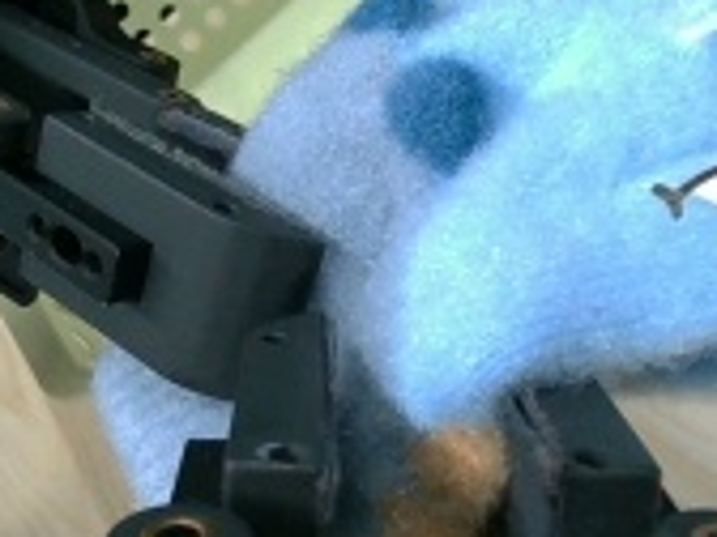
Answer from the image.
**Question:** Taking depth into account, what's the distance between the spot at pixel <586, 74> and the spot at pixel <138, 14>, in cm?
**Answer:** Approximately 32.4 centimeters

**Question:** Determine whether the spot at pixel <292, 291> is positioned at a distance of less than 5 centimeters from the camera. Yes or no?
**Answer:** No

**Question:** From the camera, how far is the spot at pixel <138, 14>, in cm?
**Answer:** Approximately 39.5 centimeters

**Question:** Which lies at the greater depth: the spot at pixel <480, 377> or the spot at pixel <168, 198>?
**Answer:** The spot at pixel <168, 198>

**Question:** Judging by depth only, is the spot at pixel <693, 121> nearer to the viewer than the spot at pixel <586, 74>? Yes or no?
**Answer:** Yes

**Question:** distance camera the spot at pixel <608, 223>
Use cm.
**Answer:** Approximately 8.8 centimeters

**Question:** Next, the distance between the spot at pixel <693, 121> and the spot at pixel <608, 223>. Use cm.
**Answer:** Approximately 1.2 centimeters

